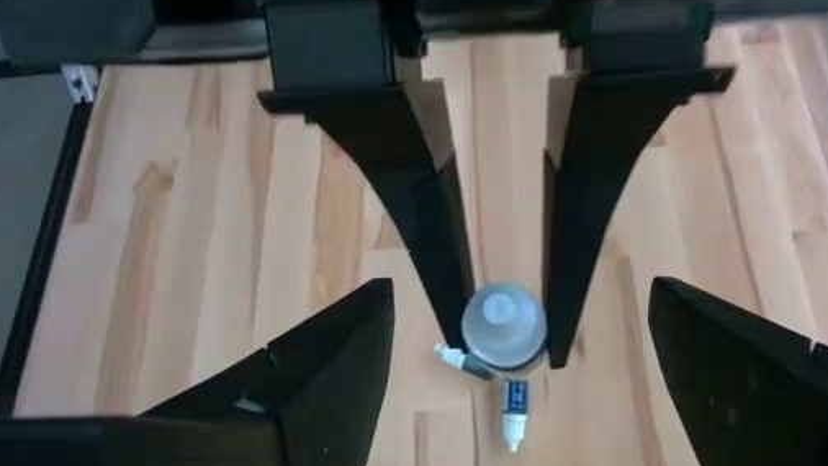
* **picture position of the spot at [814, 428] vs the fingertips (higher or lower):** Lower.
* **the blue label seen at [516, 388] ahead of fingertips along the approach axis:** 0.218 metres.
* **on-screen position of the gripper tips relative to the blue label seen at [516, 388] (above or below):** Above.
